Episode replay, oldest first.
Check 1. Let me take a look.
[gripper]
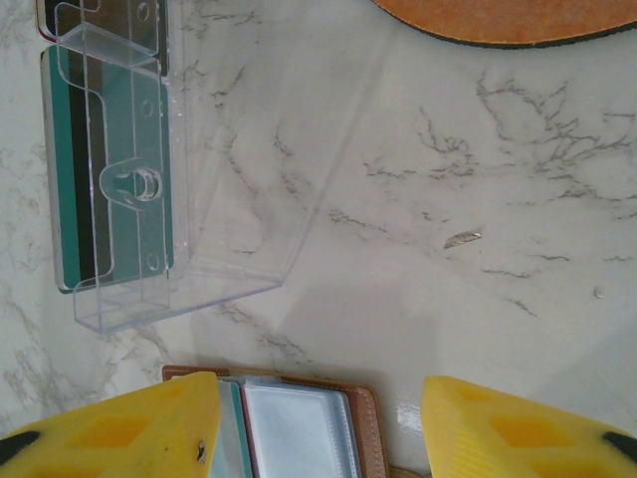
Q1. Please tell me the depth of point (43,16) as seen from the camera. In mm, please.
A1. about 168 mm

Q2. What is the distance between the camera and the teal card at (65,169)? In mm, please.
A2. about 161 mm

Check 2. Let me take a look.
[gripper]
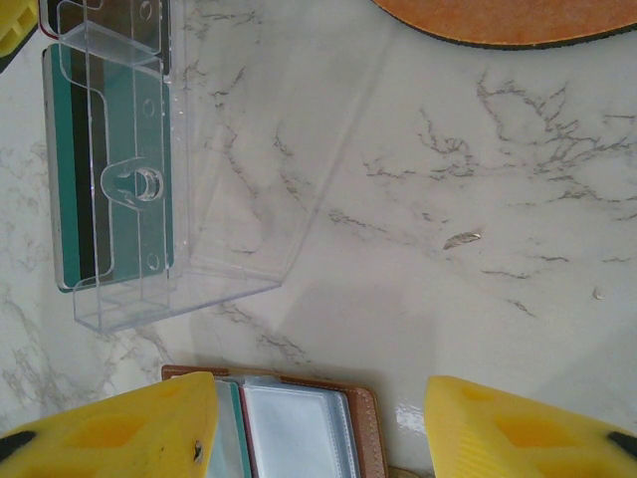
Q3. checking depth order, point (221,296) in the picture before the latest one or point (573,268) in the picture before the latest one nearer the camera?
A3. point (573,268) in the picture before the latest one

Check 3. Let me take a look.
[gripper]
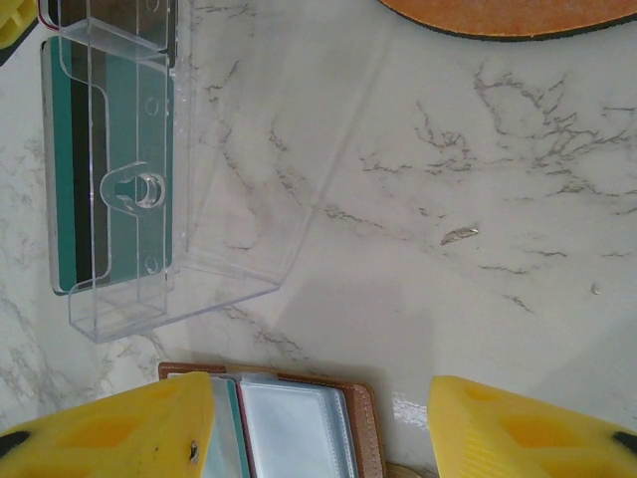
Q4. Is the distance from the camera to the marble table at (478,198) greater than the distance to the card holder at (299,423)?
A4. no

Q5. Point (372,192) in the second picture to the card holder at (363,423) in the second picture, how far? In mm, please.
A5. about 106 mm

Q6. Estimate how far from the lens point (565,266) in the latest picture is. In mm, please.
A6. about 136 mm

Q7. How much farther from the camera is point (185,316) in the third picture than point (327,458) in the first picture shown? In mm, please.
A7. 68 mm

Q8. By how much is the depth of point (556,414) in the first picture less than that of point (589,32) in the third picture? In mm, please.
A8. 57 mm

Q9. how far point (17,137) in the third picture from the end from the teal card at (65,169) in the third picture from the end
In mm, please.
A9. about 311 mm

